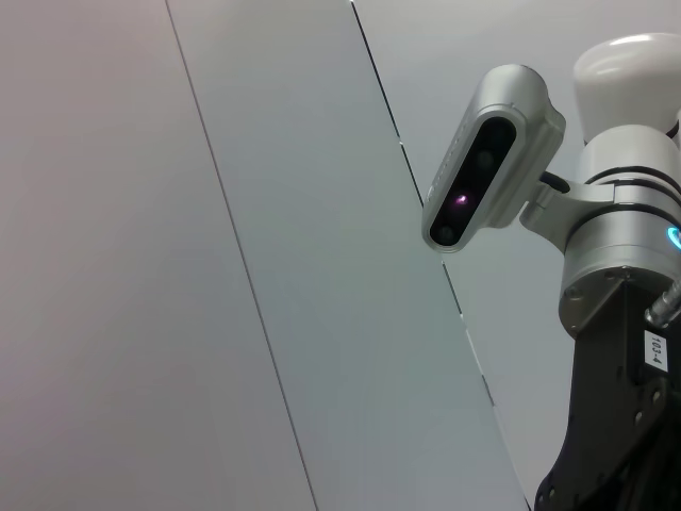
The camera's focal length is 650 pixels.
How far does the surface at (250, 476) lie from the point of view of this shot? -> 20.2 in.
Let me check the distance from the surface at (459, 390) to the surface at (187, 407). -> 15.6 in.
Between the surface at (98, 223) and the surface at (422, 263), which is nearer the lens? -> The surface at (98, 223).
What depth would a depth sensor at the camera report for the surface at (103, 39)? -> 21.1 in.
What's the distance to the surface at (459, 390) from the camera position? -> 30.8 in.
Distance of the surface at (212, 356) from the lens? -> 20.5 in.
